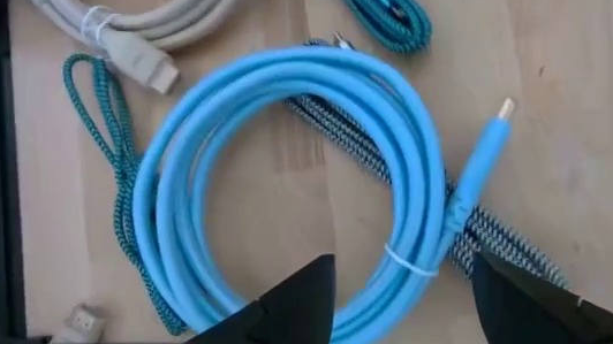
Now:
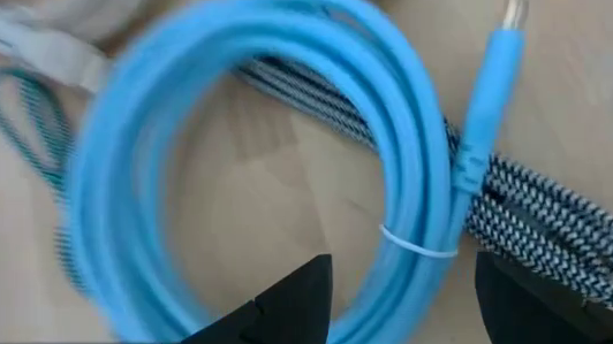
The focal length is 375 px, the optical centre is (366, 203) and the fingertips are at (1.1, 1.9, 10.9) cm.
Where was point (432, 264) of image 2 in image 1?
[419, 279]
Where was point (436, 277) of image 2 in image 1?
[419, 290]
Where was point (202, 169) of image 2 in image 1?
[243, 175]
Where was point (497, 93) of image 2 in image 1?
[486, 163]
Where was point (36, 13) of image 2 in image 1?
[124, 21]
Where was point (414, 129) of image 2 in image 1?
[422, 177]
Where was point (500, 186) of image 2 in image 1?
[477, 229]
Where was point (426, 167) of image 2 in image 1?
[427, 207]
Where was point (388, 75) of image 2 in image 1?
[408, 132]
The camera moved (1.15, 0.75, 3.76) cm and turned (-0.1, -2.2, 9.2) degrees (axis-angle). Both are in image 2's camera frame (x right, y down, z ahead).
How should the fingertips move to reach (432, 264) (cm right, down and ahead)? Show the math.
Same point in image 1: (419, 279)
Lens distortion: small
With the camera's turn undone = (419, 279) rotated by (0.1, 2.2, -9.2) degrees = (445, 268)
Disparity in x = 445 - 432 = 13 px
Pixels from centre = 445 - 366 = 79 px
Depth = (focal length * move right - pixels from centre * move ahead) / disparity = (375 * 1.15 - 79 * 3.76) / 13 = (431.25 - 297.04) / 13 = 134.21 / 13 = 10.3 cm
Right of the camera = (x - centre x) * depth / focal length = (432 - 366) * 10.3 / 375 = 1.8 cm
Down from the camera = (y - centre y) * depth / focal length = (264 - 203) * 10.3 / 375 = 1.7 cm
From the fingertips = (right, down, depth) - fingertips = (1.8, 1.7, 10.3) - (1.1, 1.9, 10.9) = (0.7, -0.2, -0.6) cm
If I closed now, would that point be between the fingertips? yes
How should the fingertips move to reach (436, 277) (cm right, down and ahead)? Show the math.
Same point in image 1: (419, 290)
Lens distortion: small
With the camera's turn undone = (419, 290) rotated by (0.1, 2.2, -9.2) degrees = (447, 279)
Disparity in x = 447 - 436 = 11 px
Pixels from centre = 447 - 366 = 81 px
Depth = (focal length * move right - pixels from centre * move ahead) / disparity = (375 * 1.15 - 81 * 3.76) / 11 = (431.25 - 304.56) / 11 = 126.69 / 11 = 11.5 cm
Right of the camera = (x - centre x) * depth / focal length = (436 - 366) * 11.5 / 375 = 2.1 cm
Down from the camera = (y - centre y) * depth / focal length = (277 - 203) * 11.5 / 375 = 2.3 cm
From the fingertips = (right, down, depth) - fingertips = (2.1, 2.3, 11.5) - (1.1, 1.9, 10.9) = (1.0, 0.4, 0.6) cm
If I closed now, would that point be between the fingertips? yes
